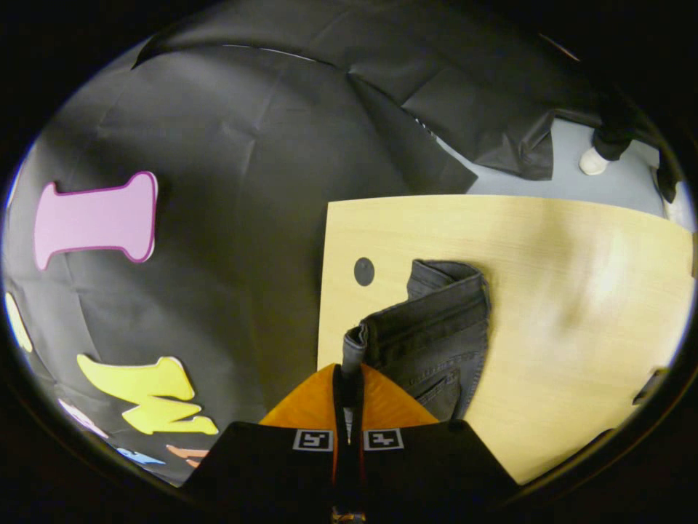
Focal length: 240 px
**Camera-to-spot at pixel (411, 126) range in metres? Digits only.**
0.625

**How much further away from here is the spot at pixel (195, 367) than the spot at pixel (259, 431) in metres? Digits only.**
0.299

**What's the range from the camera to the spot at pixel (222, 289) in metres? Digits only.**
0.385

**How far does the camera sit from the spot at pixel (339, 108) in metres? Digits only.**
0.424

